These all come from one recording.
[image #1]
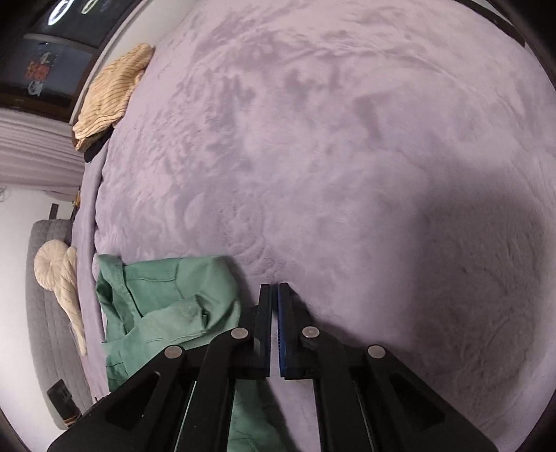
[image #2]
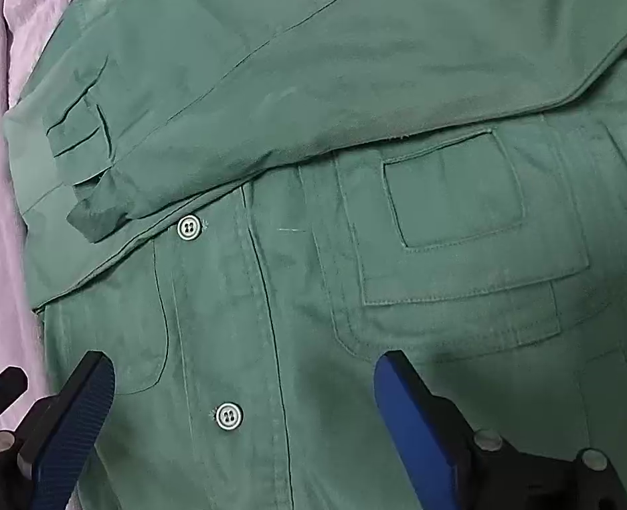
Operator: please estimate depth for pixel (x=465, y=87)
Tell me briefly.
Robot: Depth: 0.156 m.
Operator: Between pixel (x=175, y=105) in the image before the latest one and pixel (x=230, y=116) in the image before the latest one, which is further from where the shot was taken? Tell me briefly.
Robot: I'd go with pixel (x=175, y=105) in the image before the latest one.
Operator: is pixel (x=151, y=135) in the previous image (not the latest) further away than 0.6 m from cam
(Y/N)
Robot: N
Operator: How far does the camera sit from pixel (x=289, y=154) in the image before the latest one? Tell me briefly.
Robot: About 0.109 m from the camera.
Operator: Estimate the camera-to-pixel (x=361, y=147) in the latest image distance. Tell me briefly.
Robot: Depth: 0.189 m.
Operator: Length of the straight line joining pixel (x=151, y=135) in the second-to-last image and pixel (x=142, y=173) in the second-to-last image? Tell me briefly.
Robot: Somewhere around 0.079 m.
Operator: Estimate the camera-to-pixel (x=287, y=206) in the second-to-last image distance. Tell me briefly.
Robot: I'd say 0.109 m.
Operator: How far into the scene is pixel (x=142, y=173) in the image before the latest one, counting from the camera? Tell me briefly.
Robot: Close to 0.239 m.
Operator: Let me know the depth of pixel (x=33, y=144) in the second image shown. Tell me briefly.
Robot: Looks like 0.309 m.
